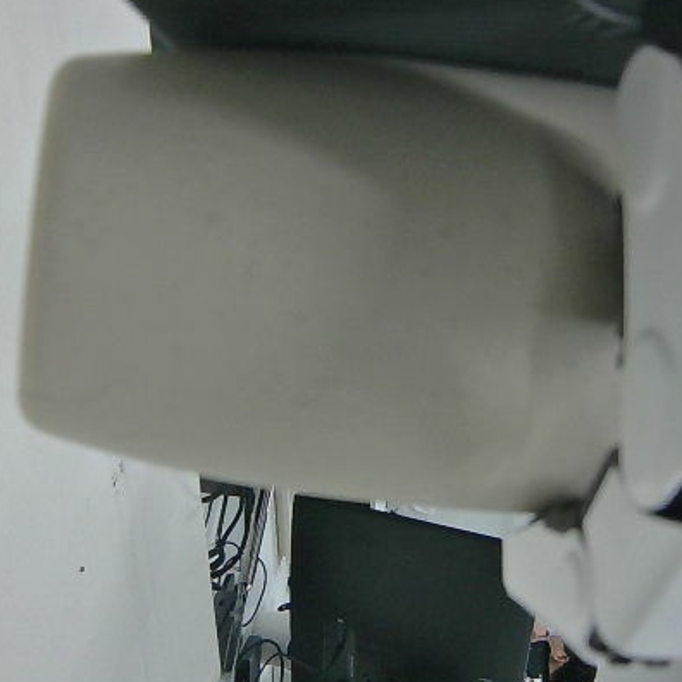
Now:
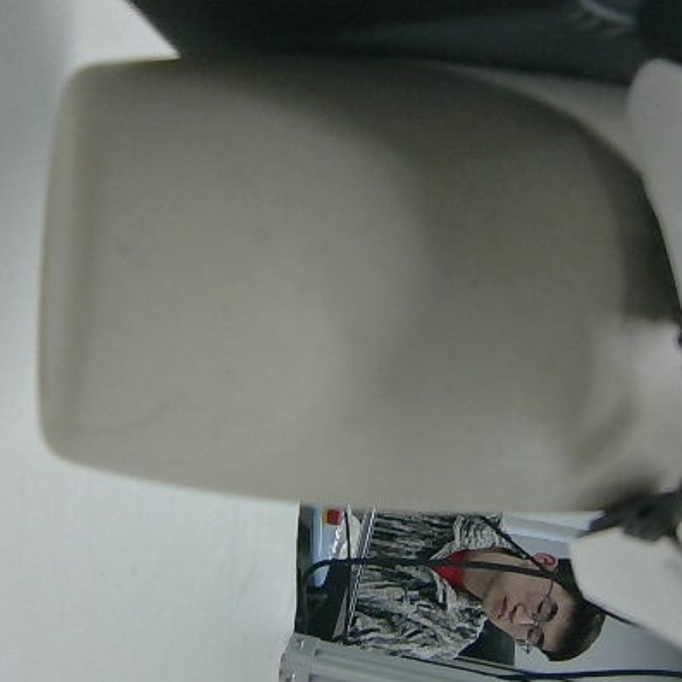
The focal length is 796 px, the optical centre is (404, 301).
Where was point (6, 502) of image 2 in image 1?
out of view
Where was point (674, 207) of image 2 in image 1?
moved
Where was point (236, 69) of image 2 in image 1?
moved
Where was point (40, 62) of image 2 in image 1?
out of view
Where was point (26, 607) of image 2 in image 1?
out of view
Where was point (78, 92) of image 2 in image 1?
moved
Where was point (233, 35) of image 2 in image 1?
on the gripper
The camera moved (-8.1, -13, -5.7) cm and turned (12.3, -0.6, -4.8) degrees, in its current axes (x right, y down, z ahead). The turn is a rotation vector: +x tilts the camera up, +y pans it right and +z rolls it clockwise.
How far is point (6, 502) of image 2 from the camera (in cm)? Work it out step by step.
In image 1: out of view, so can't triangulate
Depth: about 24.7 cm
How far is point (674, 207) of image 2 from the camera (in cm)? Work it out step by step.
In image 1: it moved, so can't triangulate
Depth: about 8.4 cm
